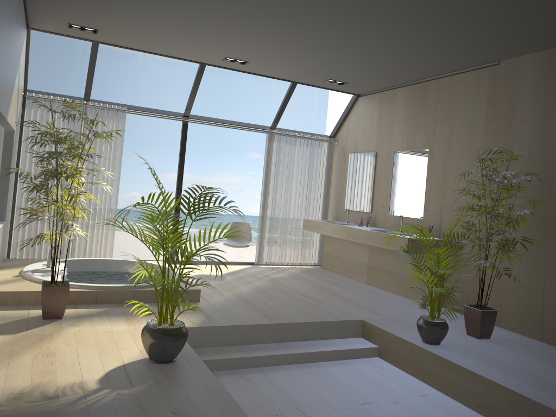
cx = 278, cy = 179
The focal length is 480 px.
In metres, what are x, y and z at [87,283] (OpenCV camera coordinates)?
(-2.01, 1.09, 5.07)

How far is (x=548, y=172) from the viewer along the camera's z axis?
14.8 ft

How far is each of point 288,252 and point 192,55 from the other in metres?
3.34

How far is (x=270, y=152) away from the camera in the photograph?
7.39 metres

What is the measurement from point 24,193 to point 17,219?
1.08 feet

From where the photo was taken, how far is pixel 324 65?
590cm

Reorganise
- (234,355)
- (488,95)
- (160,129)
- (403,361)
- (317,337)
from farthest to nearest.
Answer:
(160,129) → (488,95) → (317,337) → (403,361) → (234,355)

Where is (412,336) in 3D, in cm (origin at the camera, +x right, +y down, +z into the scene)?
(117, 137, 420)

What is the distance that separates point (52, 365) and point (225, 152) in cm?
1478

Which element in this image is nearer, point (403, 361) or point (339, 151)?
point (403, 361)

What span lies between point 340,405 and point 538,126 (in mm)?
3234

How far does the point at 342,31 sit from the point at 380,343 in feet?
9.69

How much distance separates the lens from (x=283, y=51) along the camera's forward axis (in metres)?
5.47

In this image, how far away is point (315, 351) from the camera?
4.10 meters

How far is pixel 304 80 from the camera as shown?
676 cm

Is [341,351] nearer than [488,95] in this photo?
Yes

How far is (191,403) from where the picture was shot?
8.38 ft

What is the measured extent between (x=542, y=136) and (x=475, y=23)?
1323 mm

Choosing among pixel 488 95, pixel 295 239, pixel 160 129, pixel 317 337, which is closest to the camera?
pixel 317 337

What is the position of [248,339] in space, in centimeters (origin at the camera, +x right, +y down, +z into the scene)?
(-25, 137, 412)

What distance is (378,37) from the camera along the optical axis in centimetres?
472

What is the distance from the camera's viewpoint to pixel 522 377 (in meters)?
3.41

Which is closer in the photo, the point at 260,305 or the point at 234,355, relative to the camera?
the point at 234,355
